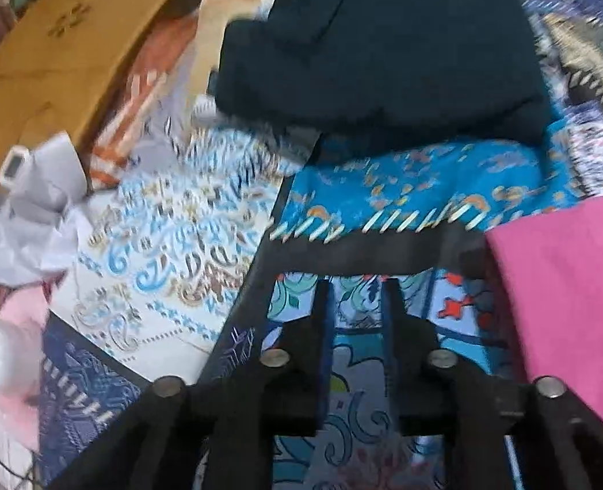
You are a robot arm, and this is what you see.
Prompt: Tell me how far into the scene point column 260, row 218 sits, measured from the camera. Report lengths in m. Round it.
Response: That's 0.24 m.

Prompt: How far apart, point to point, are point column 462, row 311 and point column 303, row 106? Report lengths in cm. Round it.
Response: About 17 cm, straight-line.

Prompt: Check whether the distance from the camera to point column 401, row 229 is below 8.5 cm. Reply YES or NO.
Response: NO

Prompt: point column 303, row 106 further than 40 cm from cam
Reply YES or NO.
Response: NO

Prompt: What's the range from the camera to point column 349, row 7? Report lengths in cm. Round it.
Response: Roughly 24 cm.

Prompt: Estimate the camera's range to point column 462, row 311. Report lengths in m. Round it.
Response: 0.14 m or so.

